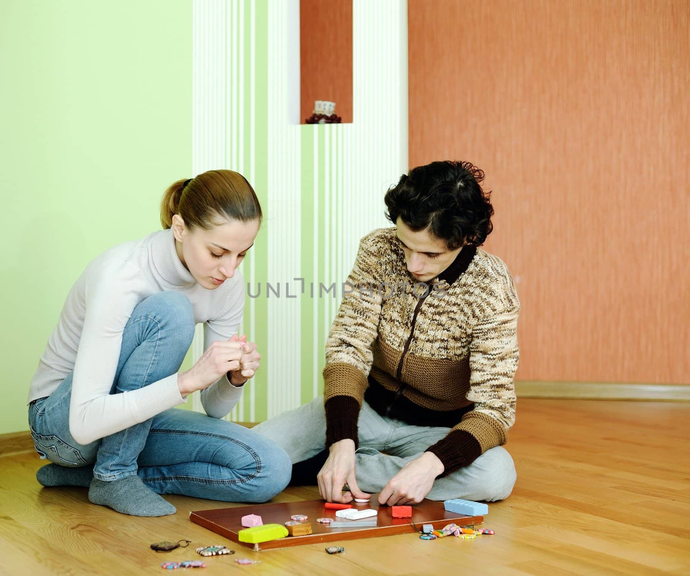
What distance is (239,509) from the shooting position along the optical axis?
1543 millimetres

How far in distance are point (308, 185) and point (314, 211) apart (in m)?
0.10

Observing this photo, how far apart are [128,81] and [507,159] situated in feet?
6.23

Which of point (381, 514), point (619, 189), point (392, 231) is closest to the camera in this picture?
point (381, 514)

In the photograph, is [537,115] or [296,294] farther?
[537,115]

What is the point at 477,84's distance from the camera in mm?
3756

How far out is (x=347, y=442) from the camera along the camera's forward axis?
5.18ft

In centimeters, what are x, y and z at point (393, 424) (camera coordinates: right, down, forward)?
(12, 33, 189)

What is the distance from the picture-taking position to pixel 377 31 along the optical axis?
2715 mm

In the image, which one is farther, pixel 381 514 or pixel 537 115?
pixel 537 115

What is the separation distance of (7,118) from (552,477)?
185 centimetres

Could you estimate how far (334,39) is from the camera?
3797mm

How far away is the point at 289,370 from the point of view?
272 centimetres

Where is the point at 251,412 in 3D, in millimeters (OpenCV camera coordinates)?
(-330, 439, 2746)

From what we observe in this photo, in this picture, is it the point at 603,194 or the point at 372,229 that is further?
the point at 603,194

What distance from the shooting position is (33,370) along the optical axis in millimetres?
2375

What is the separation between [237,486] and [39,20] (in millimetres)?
1575

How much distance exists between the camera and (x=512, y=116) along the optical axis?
12.2 feet

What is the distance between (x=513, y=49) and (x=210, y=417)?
2655mm

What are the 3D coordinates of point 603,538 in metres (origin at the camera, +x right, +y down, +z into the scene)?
(0.49, 0.47, 1.47)

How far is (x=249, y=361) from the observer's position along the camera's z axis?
1.58m

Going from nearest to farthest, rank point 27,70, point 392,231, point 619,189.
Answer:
1. point 392,231
2. point 27,70
3. point 619,189

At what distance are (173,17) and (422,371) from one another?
1646 millimetres
